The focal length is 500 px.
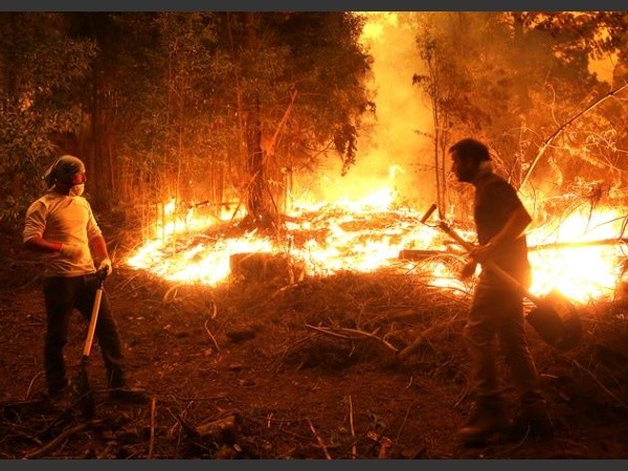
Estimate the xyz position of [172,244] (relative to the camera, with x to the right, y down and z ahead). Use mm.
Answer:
(-2805, 176, 9801)

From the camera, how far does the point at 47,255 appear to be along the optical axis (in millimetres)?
4159

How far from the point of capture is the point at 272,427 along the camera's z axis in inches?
157

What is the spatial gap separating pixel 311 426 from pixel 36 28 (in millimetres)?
7826

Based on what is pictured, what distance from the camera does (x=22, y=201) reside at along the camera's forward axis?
7.90m

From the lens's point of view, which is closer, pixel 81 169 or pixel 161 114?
pixel 81 169

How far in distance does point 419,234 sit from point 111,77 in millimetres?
8389

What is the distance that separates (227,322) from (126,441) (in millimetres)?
2853

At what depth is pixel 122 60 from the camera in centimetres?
1016

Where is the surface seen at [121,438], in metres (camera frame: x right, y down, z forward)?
(-1.45, 1.53, 3.73)

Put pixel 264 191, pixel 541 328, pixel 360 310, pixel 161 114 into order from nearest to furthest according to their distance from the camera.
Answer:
pixel 541 328 < pixel 360 310 < pixel 161 114 < pixel 264 191

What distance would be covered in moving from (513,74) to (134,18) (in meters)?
13.5

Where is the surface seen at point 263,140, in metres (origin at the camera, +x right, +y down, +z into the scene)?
(-1.15, -2.13, 11.27)

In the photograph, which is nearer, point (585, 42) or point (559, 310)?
point (559, 310)

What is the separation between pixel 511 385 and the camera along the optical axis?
425 centimetres

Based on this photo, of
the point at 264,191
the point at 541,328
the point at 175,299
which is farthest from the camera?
the point at 264,191

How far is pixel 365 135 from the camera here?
1949 cm

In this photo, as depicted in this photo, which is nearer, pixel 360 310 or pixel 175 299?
pixel 360 310

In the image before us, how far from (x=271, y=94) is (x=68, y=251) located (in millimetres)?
7014

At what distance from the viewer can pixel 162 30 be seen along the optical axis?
352 inches

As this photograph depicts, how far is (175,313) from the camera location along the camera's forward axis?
6.97 meters

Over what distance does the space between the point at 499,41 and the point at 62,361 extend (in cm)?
1882

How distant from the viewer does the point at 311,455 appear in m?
3.66
